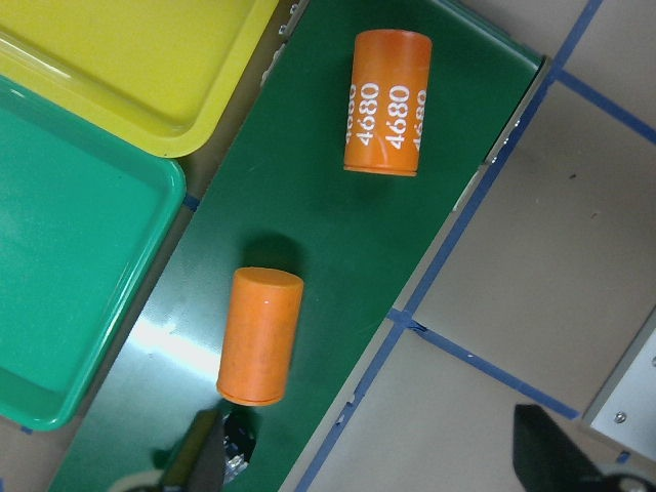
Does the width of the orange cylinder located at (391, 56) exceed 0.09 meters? no
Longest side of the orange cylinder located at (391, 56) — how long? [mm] The physical length of the orange cylinder located at (391, 56) comes to roughly 79 millimeters.
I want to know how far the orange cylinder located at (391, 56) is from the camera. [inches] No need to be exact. From the viewpoint of this photo, the orange cylinder located at (391, 56) is 11 inches away.
